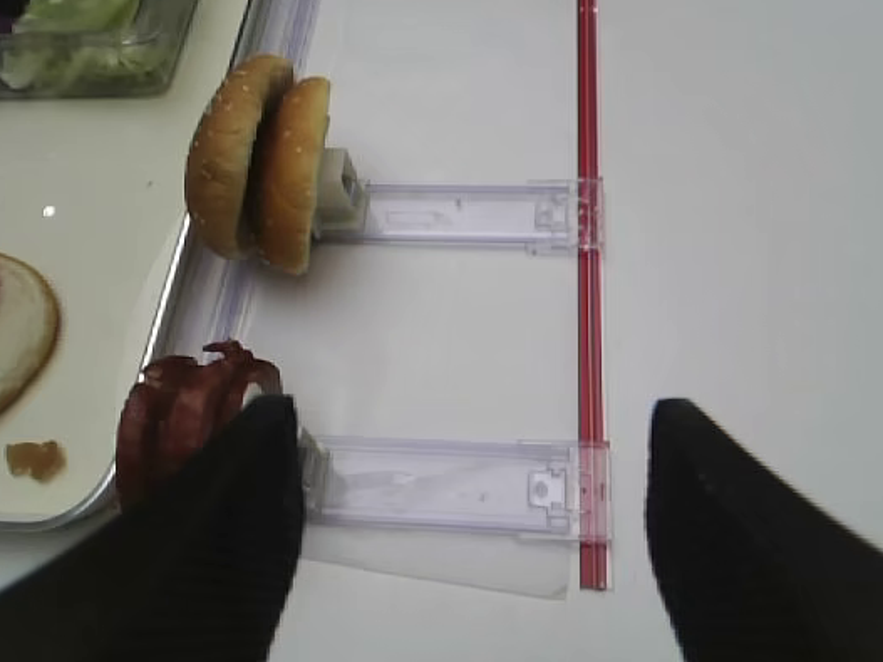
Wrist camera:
Suppose the image is rotated 180 degrees. Which of the red strip or the sesame bun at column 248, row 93 would end up nearer the bottom edge? Answer: the sesame bun
As seen from the camera, a string stretched from the gripper to the sesame bun would run in which direction, left or right? Answer: left
Gust hitting the red strip on its outward-facing side: would it move right or left in the photo? Answer: left
To carry the sesame bun over to the red strip, should the arm head toward the left side of the frame? Answer: no
If the picture loses rows of pixels from its top, does the sesame bun outlast the red strip? Answer: no
